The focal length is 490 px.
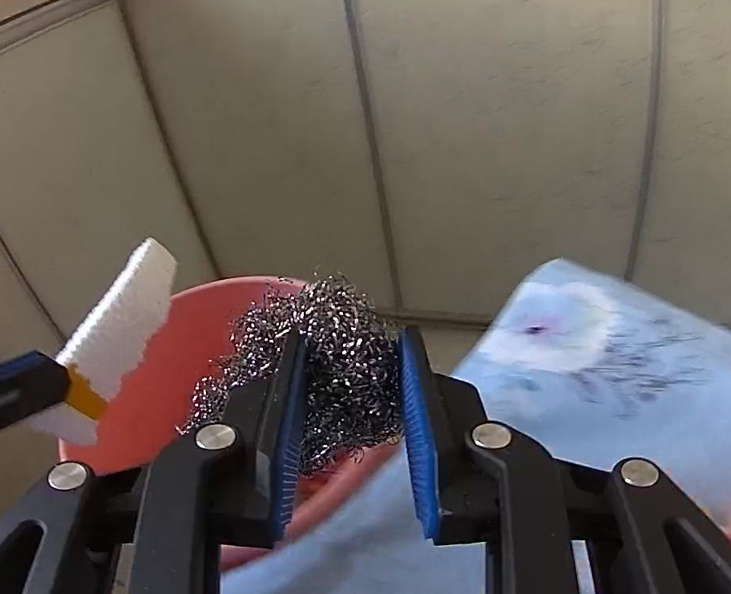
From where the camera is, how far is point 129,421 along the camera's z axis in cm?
34.3

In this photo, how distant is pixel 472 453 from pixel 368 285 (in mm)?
823

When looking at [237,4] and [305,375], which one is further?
[237,4]

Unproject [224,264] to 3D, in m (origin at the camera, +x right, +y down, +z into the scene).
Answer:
(-0.287, -0.061, 0.980)

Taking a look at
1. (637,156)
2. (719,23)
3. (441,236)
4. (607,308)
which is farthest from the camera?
(441,236)

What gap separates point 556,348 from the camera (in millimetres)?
282

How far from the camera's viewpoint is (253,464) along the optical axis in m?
0.08

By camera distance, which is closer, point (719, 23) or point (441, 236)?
point (719, 23)

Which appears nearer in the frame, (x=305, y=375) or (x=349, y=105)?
(x=305, y=375)

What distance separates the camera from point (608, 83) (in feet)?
1.74

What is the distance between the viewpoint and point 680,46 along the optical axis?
18.16 inches

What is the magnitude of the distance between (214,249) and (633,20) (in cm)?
83.7

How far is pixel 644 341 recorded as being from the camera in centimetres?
26.3

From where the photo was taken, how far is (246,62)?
652mm

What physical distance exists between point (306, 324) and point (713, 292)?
0.83 meters

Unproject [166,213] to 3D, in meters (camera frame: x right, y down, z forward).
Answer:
(-0.357, -0.141, 0.824)

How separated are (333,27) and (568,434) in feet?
1.85

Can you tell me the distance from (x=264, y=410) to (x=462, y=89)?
60.2 centimetres

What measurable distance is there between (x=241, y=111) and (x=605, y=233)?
59.5 cm

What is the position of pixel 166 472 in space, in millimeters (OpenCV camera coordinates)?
(-32, 30, 72)

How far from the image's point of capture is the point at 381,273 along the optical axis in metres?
0.87

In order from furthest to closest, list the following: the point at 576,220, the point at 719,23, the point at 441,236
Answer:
the point at 441,236 → the point at 576,220 → the point at 719,23

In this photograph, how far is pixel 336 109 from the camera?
67.0 cm
